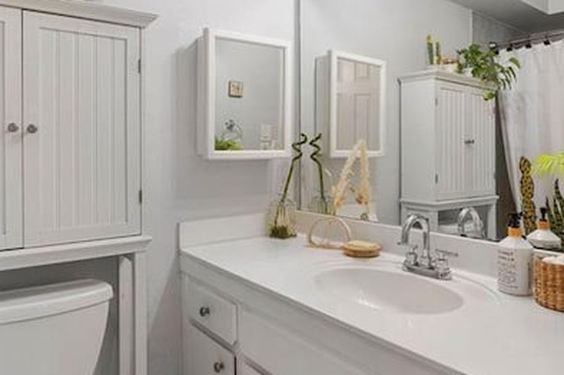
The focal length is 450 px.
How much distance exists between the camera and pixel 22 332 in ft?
4.35

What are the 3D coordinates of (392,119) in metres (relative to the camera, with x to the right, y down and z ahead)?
(0.42, -0.26, 1.68)

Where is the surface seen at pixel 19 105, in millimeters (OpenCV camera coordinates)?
(-765, -242, 1276)

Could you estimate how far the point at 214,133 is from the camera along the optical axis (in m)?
1.76

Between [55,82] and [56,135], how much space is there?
16cm

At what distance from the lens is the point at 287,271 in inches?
57.3

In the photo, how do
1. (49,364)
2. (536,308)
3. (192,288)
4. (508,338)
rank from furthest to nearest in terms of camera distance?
(192,288), (49,364), (536,308), (508,338)

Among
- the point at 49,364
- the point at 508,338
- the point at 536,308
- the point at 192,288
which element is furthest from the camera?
the point at 192,288

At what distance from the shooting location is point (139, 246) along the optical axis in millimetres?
1526

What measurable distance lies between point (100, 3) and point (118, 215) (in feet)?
2.25

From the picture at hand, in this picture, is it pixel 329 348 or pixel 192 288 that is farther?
pixel 192 288

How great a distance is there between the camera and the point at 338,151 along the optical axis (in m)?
1.97

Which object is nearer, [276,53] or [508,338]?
[508,338]

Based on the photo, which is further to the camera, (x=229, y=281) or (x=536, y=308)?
(x=229, y=281)

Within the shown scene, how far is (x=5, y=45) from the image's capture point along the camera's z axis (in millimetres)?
1237

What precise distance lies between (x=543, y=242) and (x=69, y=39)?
151cm

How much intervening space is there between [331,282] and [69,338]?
0.83 metres

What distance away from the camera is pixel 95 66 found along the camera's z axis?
1390mm

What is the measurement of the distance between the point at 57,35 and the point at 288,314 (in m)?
1.07

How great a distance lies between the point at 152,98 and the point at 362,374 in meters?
1.24

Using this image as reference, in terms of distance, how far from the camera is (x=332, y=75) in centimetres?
194

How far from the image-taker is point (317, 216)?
1972mm

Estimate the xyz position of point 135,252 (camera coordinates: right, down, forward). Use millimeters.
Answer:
(-502, 218, 1542)
